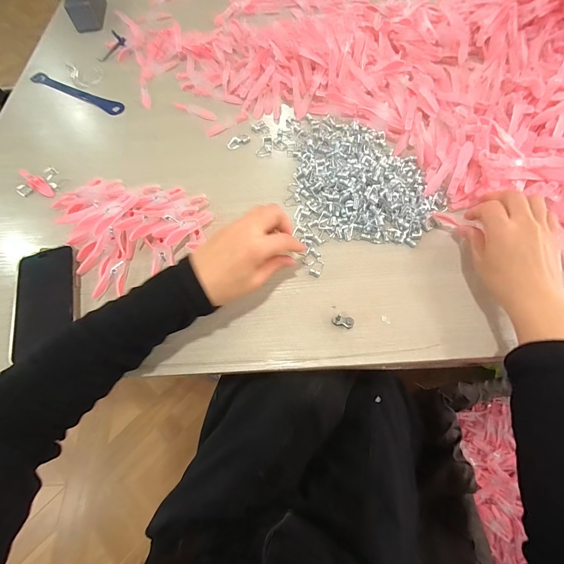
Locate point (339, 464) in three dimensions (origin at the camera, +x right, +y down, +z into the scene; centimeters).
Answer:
(8.7, 27.7, 45.7)

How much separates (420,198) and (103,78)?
1.948 ft

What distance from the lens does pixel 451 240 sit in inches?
15.11

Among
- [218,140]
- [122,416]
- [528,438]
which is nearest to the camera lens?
[528,438]

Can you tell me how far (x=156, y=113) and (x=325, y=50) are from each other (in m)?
0.300

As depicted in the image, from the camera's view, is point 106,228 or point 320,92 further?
point 320,92

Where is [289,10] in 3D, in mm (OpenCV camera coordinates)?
(15, -559, 617)

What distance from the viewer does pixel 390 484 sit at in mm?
452

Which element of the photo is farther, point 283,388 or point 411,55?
point 411,55

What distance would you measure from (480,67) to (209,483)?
743mm

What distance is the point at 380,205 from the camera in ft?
1.270

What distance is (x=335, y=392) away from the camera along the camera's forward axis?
425mm

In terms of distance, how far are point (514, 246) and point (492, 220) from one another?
35mm

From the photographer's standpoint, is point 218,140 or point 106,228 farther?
point 218,140

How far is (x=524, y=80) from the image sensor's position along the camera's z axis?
1.455 ft

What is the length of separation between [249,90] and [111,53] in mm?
289

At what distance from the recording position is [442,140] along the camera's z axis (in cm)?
42.8

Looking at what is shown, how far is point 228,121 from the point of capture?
1.582ft

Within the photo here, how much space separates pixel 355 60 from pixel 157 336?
1.739ft

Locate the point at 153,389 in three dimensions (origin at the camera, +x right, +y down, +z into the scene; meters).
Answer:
(-0.422, 0.351, 0.981)

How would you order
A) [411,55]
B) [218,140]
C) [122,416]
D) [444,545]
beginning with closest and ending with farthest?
[218,140], [411,55], [444,545], [122,416]

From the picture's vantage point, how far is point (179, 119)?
0.487m

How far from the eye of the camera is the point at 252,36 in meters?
0.556
